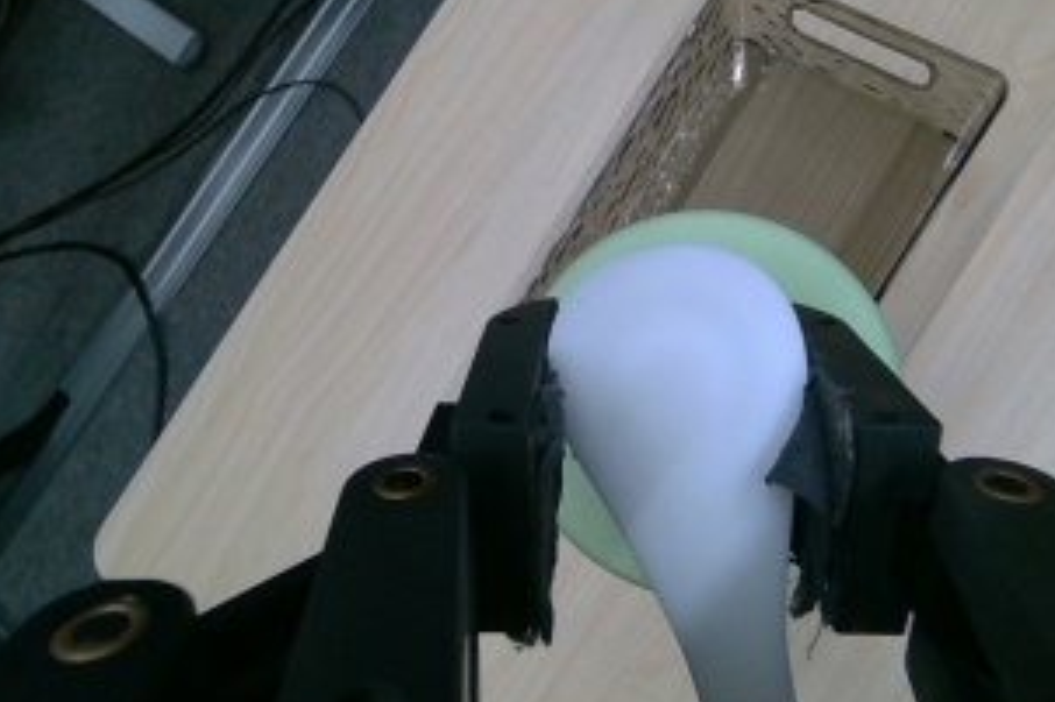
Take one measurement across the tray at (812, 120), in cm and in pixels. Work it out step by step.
Physical span ≈ 16.8 cm
Edges: (644, 107), (897, 263)
Apparent span = sqrt((897 - 644)^2 + (263 - 107)^2) = 297 px
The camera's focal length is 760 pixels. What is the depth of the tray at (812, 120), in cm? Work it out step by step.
Depth = focal length * physical span / apparent span = 760 * 16.8 / 297 = 43.0 cm
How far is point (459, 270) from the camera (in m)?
0.489
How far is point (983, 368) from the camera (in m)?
0.413
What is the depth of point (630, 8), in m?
0.487
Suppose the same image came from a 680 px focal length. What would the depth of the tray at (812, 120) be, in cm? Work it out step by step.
Depth = focal length * physical span / apparent span = 680 * 16.8 / 297 = 38.5 cm
